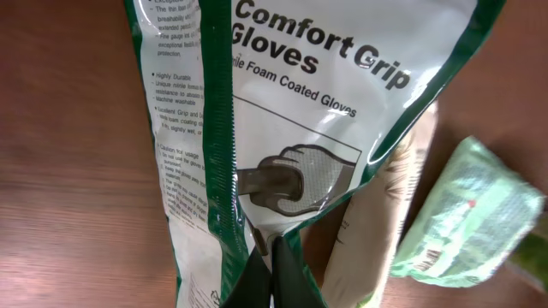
[request] Depth of the pale green pack at (480,212) from the viewer?
[reply] 218 millimetres or so.
[request] What size is the pale green pack at (480,212) along its longest edge?
[reply] 115 millimetres end to end.
